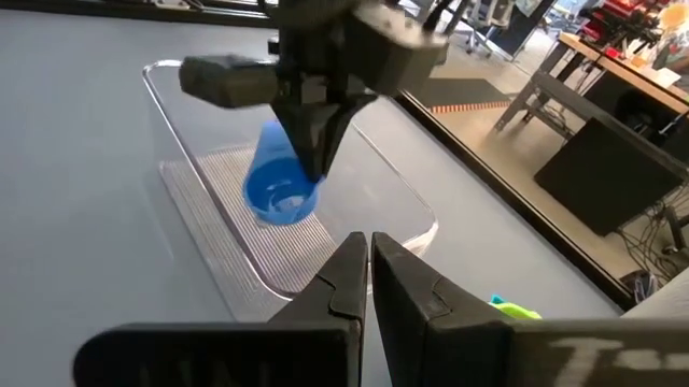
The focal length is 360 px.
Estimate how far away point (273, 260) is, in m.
0.32
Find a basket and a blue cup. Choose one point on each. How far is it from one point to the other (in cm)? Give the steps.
Basket: at (215, 253), depth ≈ 30.6 cm
Blue cup: at (279, 184), depth ≈ 28.1 cm
Gap across the image ≈ 8.4 cm
Depth gap = 30.6 − 28.1 = 2.5 cm
Total distance = √(gap across the image² + depth gap²) = √(8.4² + 2.5²) = 8.8 cm
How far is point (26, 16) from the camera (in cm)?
44.5
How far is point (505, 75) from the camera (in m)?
4.29
